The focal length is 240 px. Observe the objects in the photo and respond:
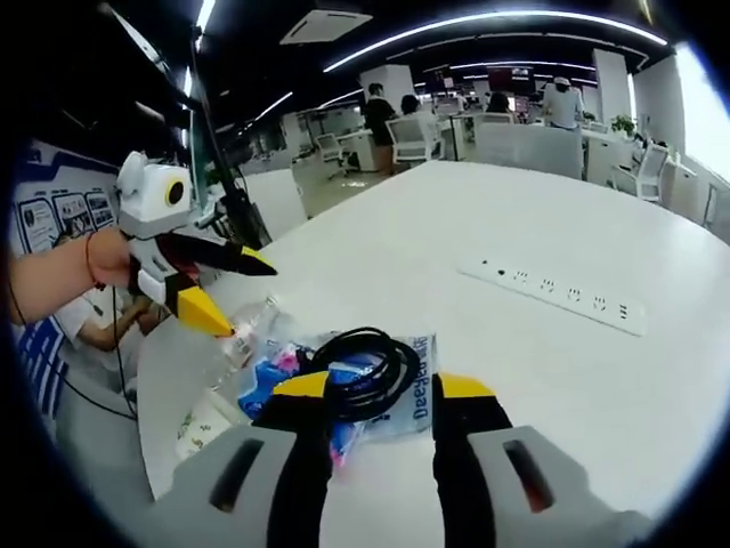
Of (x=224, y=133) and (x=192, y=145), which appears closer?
(x=192, y=145)

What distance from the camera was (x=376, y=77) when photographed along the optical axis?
4168 mm

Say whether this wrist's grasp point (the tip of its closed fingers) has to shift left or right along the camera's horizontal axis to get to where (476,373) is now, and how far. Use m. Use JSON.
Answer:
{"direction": "right", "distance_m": 0.085}

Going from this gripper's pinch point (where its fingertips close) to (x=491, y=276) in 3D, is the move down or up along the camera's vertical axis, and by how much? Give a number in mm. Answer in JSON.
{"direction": "up", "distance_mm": 40}

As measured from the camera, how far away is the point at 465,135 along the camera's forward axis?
3.371 m

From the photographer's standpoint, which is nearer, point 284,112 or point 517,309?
point 517,309

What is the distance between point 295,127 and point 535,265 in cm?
556.3

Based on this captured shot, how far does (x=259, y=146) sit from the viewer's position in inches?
171.23

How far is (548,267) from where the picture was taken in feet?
0.959

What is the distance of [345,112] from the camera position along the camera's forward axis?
4645mm

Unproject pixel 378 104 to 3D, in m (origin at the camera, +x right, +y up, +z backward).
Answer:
(0.007, 2.184, -2.745)

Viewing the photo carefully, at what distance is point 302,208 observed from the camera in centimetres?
203.6

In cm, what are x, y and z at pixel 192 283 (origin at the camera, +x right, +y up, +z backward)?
(-13.8, -1.3, -14.0)

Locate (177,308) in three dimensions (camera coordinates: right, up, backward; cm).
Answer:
(-14.4, -3.1, -12.7)

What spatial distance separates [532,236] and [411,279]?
23.6cm

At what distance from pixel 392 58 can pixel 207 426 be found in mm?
6025

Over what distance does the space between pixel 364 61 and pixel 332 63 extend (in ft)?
2.365

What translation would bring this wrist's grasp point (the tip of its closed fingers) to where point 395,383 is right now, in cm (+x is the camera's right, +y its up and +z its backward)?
(0.3, -4.1, -5.4)

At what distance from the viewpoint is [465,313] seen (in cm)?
27.1

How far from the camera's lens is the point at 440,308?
0.287m

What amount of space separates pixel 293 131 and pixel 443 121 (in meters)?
3.349

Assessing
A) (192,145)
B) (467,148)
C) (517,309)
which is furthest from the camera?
(467,148)

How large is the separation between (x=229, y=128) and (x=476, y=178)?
5.519m

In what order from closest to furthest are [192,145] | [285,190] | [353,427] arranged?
[353,427] → [192,145] → [285,190]

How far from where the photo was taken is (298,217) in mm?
2035

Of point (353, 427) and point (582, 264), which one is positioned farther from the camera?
point (582, 264)

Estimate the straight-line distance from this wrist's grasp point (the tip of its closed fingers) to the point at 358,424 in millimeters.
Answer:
92
